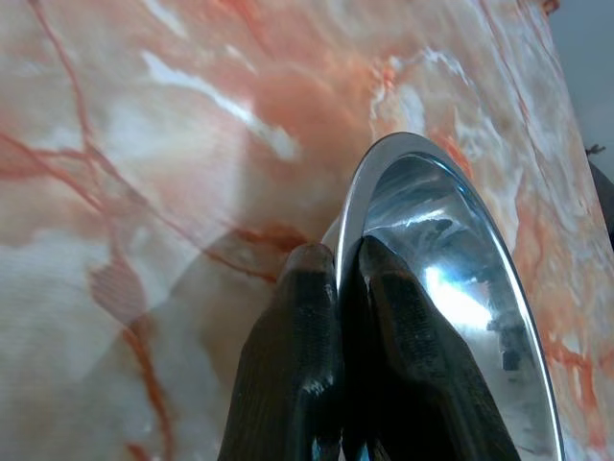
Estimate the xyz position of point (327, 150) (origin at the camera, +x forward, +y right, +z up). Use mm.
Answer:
(194, 10, 40)

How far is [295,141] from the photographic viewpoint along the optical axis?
18.2 cm

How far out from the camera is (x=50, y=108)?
0.397ft

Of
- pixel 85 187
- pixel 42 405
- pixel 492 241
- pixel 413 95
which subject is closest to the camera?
pixel 42 405

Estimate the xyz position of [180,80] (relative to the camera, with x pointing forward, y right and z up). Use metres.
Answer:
(0.153, -0.051, 0.060)

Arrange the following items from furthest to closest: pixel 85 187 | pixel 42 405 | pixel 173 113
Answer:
1. pixel 173 113
2. pixel 85 187
3. pixel 42 405

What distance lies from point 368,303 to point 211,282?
76 millimetres

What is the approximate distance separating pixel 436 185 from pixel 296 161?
0.210ft

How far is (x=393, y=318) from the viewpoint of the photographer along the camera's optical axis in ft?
0.219

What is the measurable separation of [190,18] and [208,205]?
8.5 cm

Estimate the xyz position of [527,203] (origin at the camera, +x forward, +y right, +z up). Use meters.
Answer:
(0.341, 0.194, 0.024)

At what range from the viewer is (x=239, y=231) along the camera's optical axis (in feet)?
0.486

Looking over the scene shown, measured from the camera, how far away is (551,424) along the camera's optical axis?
190 mm

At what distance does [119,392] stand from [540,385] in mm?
197

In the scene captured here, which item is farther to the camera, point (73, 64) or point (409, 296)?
point (73, 64)

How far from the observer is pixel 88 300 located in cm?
11.1

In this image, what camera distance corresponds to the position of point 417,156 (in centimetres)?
15.5

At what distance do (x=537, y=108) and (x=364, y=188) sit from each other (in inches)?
17.43

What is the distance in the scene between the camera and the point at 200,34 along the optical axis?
16.7cm

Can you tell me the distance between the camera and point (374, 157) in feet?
0.419

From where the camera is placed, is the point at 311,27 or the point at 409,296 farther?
the point at 311,27

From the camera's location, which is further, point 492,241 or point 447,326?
point 492,241

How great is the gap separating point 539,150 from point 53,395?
45.8 cm
